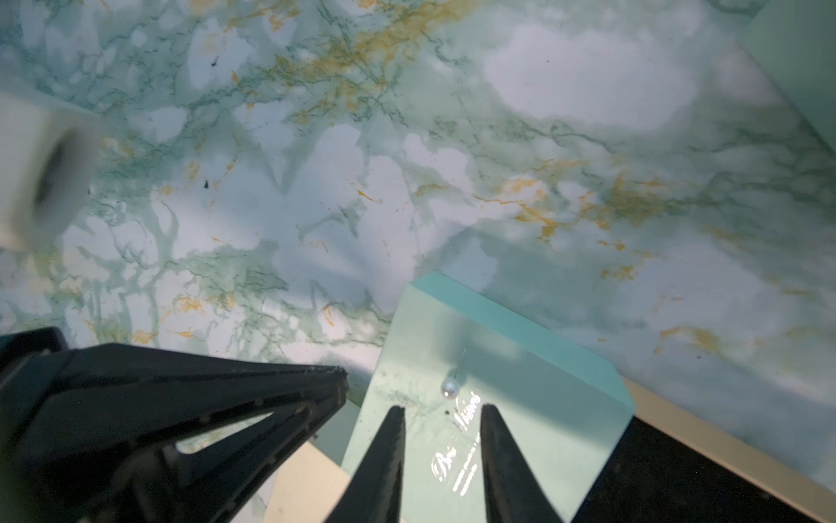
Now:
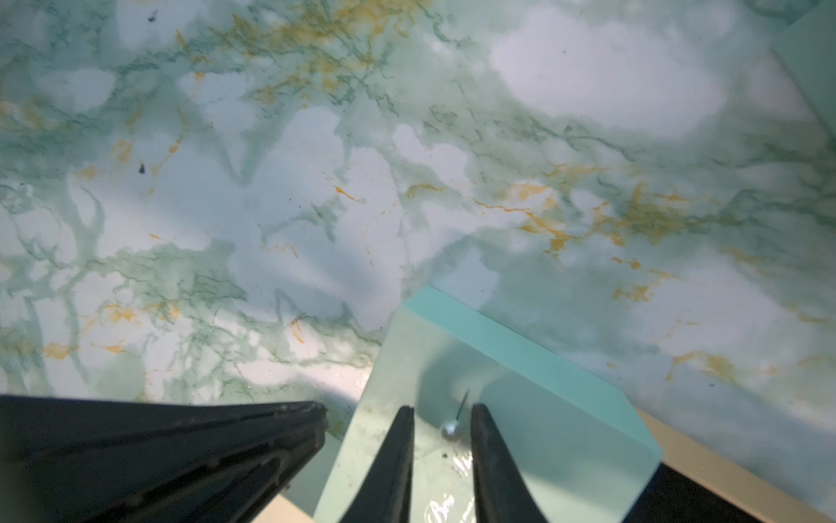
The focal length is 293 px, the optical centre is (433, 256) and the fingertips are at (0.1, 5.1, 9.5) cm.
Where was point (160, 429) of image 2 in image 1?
[220, 373]
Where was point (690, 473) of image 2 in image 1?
[669, 431]
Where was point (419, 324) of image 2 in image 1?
[423, 300]
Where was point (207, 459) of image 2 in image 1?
[254, 397]
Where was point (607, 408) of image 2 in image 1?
[589, 372]
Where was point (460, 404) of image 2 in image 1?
[459, 368]
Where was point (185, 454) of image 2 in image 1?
[238, 392]
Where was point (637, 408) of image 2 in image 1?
[625, 377]
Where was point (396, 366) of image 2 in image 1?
[405, 336]
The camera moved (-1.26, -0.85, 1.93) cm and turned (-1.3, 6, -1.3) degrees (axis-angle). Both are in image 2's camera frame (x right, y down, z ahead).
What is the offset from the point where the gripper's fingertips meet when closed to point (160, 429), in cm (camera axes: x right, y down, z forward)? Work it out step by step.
Match in image 1: (220, 373)
Lens distortion: small
With the camera's turn undone = (220, 373) rotated by (1.3, -6, 1.3) degrees = (168, 370)
Parallax in y = 370 - 429 = -59 px
Pixels from centre = 370 - 256 = 114 px
Depth = (focal length · move down - pixels from centre · move ahead) / parallax = (293 · (-0.85) - 114 · 1.93) / (-59) = (-249.05 - 220.02) / (-59) = -469.07 / (-59) = 8.0 cm
Right of the camera ≈ -7.5 cm
Down from the camera ≈ 4.4 cm
Offset = (right, down, depth) - fingertips = (-7.5, 4.4, 8.0) - (0.1, 5.1, 9.5) = (-7.6, -0.7, -1.5) cm
Between the fingers? no
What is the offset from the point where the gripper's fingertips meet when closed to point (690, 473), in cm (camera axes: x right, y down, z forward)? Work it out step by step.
Match in image 1: (669, 431)
Lens distortion: small
With the camera's turn undone = (669, 431) rotated by (1.3, -6, 1.3) degrees = (616, 414)
Parallax in x = 616 - 690 = -74 px
Pixels from centre = 616 - 433 = 183 px
Depth = (focal length · move right - pixels from centre · move ahead) / parallax = (293 · (-1.26) - 183 · 1.93) / (-74) = (-369.18 - 353.19) / (-74) = -722.37 / (-74) = 9.8 cm
Right of the camera ≈ 8.6 cm
Down from the camera ≈ 6.8 cm
Offset = (right, down, depth) - fingertips = (8.6, 6.8, 9.8) - (0.1, 5.1, 9.5) = (8.5, 1.7, 0.3) cm
Between the fingers? no
